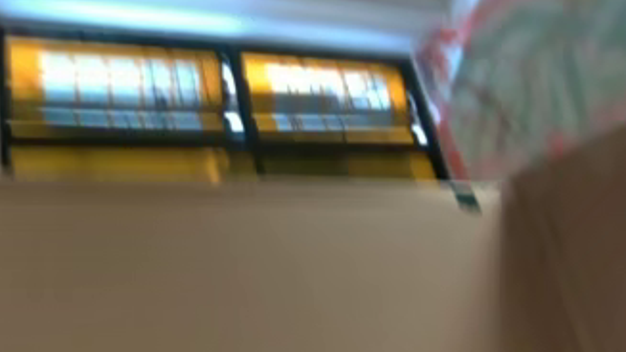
(1) How much distance separates the camera from the spot at pixel (240, 293)? Tell me briefly.
Solution: The spot at pixel (240, 293) lies at roughly 0.78 metres from the camera.
(2) How much distance separates the camera from the spot at pixel (623, 226)? Tell me briefly.
Solution: The spot at pixel (623, 226) lies at roughly 1.05 metres from the camera.
(3) How much distance separates the camera from the spot at pixel (609, 83)? Tell me briefly.
Solution: The spot at pixel (609, 83) lies at roughly 2.73 metres from the camera.
(4) How much distance separates the camera from the spot at pixel (69, 98)? Tell me briefly.
Solution: The spot at pixel (69, 98) lies at roughly 2.56 metres from the camera.
(5) How much distance separates the camera from the spot at pixel (527, 81)? Tell me briefly.
Solution: The spot at pixel (527, 81) lies at roughly 3.05 metres from the camera.
(6) How much distance separates the camera from the spot at pixel (404, 115)? Tell me briefly.
Solution: The spot at pixel (404, 115) lies at roughly 3.46 metres from the camera.
(7) depth of the spot at pixel (391, 293)
Tell me briefly.
Solution: In camera coordinates, the spot at pixel (391, 293) has a depth of 0.92 metres.
